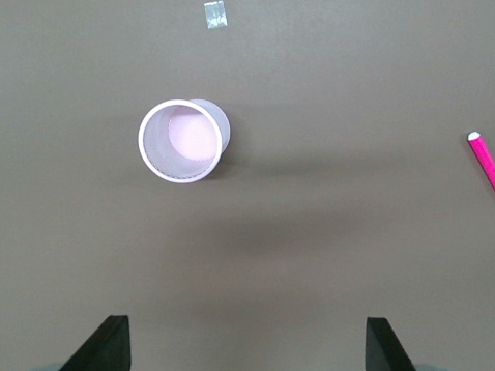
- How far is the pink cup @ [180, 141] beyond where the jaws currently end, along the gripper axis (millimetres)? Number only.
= 357
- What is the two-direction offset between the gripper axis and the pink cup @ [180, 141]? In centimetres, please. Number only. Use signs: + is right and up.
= -11.0, 7.3
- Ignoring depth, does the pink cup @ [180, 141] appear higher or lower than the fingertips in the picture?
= higher
